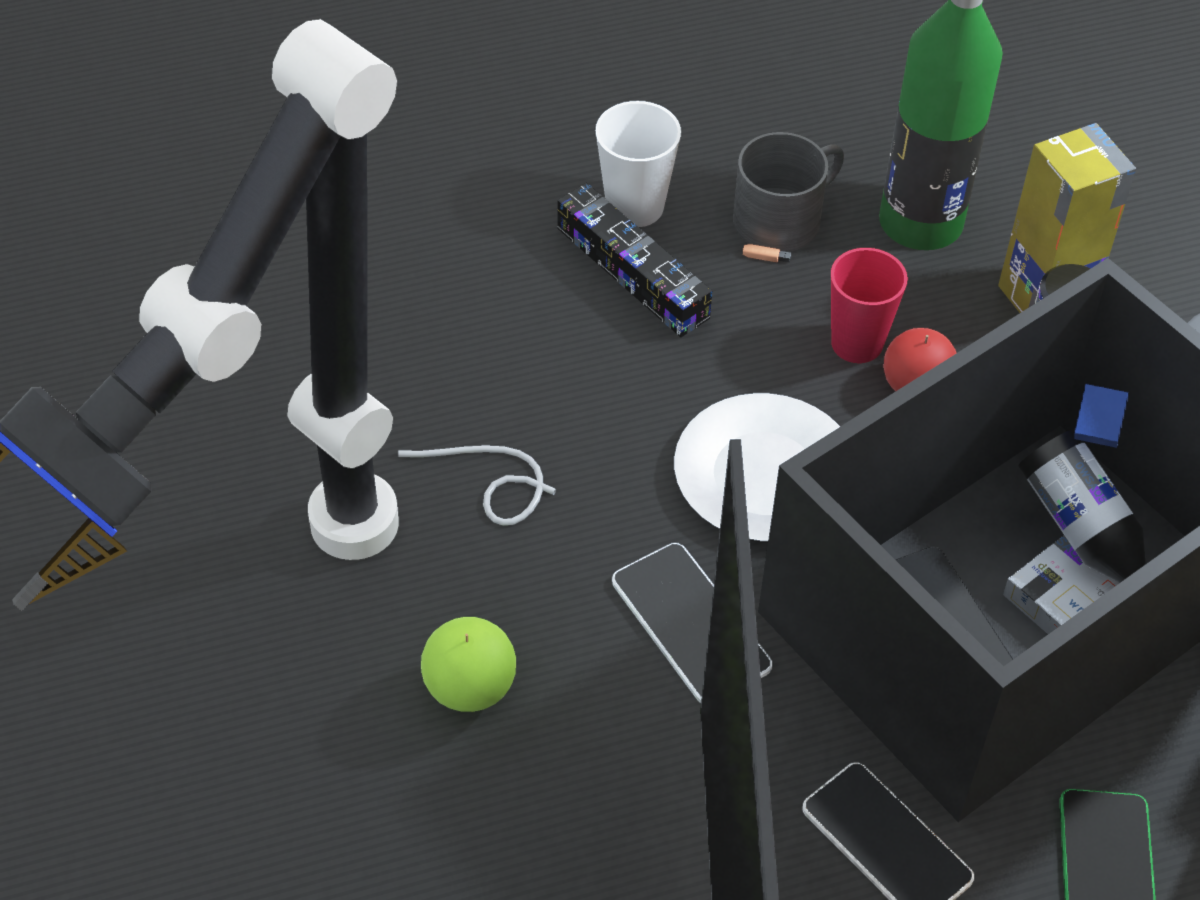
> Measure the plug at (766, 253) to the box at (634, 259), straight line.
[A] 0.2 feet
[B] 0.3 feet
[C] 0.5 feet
C
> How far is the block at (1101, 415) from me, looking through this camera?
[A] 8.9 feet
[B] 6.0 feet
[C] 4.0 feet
B
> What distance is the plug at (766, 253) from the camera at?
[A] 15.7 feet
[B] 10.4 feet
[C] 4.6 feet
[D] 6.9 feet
D
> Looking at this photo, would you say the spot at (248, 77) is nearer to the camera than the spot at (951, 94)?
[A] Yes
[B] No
B
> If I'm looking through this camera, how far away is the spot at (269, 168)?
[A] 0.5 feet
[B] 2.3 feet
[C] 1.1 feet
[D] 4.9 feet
D
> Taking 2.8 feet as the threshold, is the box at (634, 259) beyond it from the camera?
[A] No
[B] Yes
B
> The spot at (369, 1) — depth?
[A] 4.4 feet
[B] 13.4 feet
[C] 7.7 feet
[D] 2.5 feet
C
